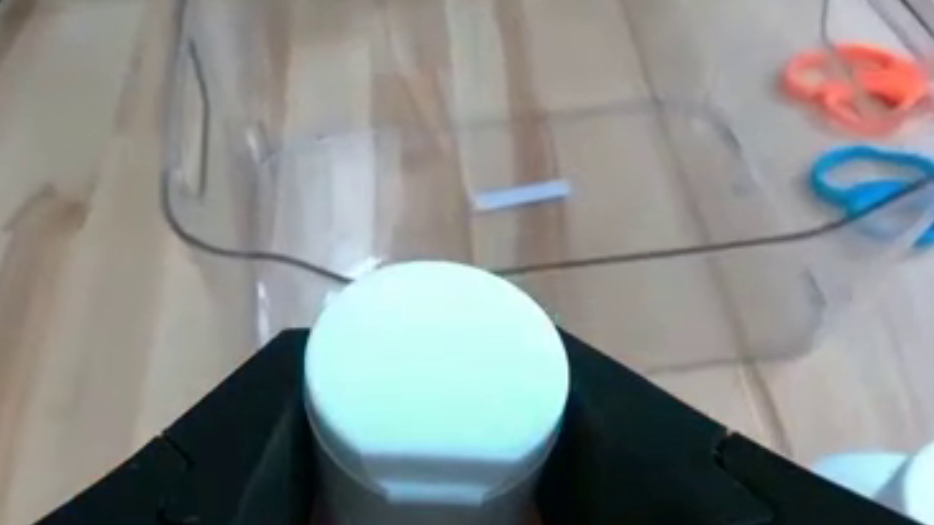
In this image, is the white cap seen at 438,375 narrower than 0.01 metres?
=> no
